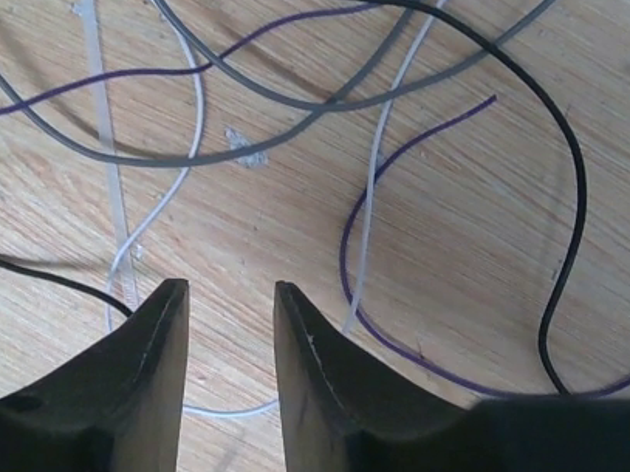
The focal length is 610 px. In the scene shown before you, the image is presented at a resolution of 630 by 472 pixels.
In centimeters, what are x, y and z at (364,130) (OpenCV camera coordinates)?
(1.7, -3.6, 21.1)

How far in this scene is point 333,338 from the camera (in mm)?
106

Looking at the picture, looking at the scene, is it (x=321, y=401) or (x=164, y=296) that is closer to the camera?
(x=321, y=401)

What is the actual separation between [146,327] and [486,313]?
149mm

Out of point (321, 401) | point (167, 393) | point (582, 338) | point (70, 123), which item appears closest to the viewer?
point (321, 401)

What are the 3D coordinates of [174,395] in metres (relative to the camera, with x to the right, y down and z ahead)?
(-0.026, 0.029, 0.109)

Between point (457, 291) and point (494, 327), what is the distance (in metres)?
0.019

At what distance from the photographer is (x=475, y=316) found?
0.224 metres

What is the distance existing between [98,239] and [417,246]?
114mm

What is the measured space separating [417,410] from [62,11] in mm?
187

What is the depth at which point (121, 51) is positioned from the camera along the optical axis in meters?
0.202

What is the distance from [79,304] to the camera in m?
0.216

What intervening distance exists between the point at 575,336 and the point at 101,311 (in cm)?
17.0

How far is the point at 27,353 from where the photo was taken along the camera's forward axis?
21.8cm

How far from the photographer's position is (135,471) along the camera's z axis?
70 millimetres

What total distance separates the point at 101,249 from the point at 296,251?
2.77 inches

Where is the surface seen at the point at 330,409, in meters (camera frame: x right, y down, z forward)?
(0.002, 0.021, 0.073)

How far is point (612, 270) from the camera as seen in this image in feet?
0.732

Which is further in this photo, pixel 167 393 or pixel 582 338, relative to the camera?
pixel 582 338

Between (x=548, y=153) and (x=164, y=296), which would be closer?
(x=164, y=296)

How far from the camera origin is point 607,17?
209 mm

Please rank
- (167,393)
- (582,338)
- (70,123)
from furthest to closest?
1. (582,338)
2. (70,123)
3. (167,393)

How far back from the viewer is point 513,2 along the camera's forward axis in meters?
0.207
